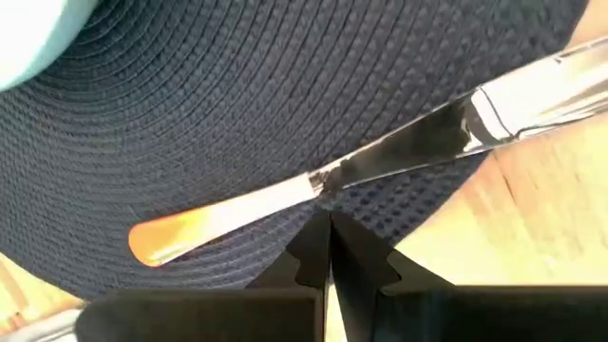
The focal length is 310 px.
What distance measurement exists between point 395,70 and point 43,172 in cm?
19.3

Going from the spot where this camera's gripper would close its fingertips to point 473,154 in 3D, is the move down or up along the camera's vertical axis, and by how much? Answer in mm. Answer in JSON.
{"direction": "up", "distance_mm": 24}

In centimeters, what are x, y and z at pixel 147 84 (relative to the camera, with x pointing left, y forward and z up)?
(7.0, 13.8, 4.0)

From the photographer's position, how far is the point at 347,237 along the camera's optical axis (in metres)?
0.08

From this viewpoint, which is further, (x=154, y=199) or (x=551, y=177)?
(x=154, y=199)

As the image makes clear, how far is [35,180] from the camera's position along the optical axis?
0.17 metres

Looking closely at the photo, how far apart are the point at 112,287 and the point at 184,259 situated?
60 mm

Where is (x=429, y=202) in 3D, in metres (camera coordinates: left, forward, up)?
(-0.044, 0.107, -0.011)

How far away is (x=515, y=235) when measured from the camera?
0.10m

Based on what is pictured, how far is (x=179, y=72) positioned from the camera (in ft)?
0.43

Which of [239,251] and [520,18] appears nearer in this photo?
[520,18]

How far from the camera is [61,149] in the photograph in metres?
0.16

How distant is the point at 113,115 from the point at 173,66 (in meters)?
0.04

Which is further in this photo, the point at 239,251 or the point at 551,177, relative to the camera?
the point at 239,251

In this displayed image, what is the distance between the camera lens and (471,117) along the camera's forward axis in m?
0.10

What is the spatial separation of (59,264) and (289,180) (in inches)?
6.49

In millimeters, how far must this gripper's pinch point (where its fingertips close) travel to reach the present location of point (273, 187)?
31

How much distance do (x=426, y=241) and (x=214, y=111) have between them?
99 mm

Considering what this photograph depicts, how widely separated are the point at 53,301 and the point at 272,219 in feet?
0.58

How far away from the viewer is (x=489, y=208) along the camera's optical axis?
4.08 inches

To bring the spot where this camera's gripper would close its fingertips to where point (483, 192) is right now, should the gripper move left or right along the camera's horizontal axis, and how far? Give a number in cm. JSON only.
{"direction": "right", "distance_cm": 5.0}

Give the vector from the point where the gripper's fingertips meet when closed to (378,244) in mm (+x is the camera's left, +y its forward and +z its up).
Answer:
(-8, -33, 1)

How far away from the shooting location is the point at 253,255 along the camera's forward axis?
13.7 cm

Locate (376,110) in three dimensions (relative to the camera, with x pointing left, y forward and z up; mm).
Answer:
(-26, 108, 22)

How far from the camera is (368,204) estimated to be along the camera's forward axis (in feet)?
0.37
